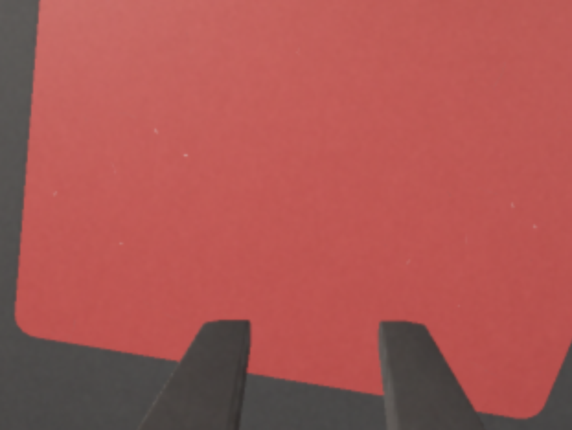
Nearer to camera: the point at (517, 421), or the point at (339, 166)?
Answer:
the point at (339, 166)
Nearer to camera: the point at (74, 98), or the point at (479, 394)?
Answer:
the point at (74, 98)
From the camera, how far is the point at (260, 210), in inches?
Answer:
about 13.0 inches
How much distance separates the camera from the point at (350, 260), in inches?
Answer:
about 13.3 inches
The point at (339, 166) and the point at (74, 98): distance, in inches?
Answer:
about 4.3 inches
